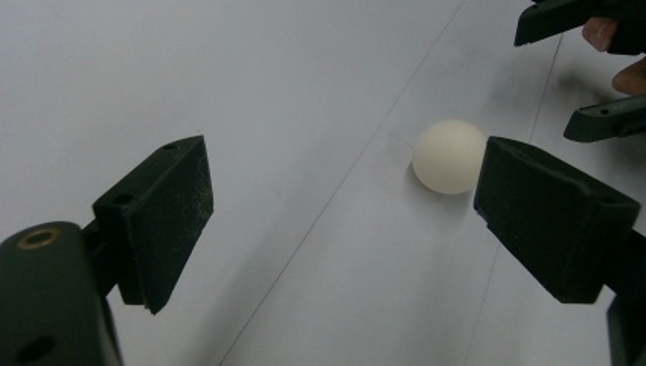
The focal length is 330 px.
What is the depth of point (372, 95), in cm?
21.9
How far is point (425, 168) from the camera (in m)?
0.173
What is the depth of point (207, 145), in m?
0.175
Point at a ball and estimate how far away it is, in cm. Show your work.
Location: (448, 156)
Endpoints: (439, 193), (455, 119)
Size in the image = sqrt((455 - 439)**2 + (193 - 119)**2) = 76 px
Actual size ~ 4.0 cm
Distance from the camera = focal length * actual size / size in the image = 330 * 4.0 / 76 = 17.4 cm
